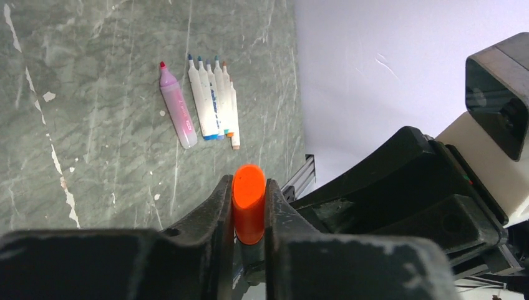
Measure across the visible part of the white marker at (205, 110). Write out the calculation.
Real size ≈ 9.6 cm
Edges: (195, 67), (212, 139)
Apparent size = √((212 - 195)² + (139 - 67)²) = 74 px
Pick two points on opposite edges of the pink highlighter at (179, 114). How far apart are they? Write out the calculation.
Real size ≈ 10.2 cm
Edges: (161, 62), (191, 146)
Apparent size = √((191 - 161)² + (146 - 62)²) = 89 px
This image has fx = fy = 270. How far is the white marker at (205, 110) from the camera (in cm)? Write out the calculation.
Depth = focal length · real size / apparent size = 270 · 9.6 / 74 = 35.0 cm
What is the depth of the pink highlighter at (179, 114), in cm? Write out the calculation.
Depth = focal length · real size / apparent size = 270 · 10.2 / 89 = 30.9 cm
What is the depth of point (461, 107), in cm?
62.5
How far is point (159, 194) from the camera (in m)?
0.306
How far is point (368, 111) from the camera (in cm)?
72.0
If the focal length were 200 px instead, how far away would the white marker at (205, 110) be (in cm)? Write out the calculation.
Depth = focal length · real size / apparent size = 200 · 9.6 / 74 = 25.9 cm
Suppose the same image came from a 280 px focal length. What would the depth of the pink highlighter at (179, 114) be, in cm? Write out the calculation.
Depth = focal length · real size / apparent size = 280 · 10.2 / 89 = 32.1 cm
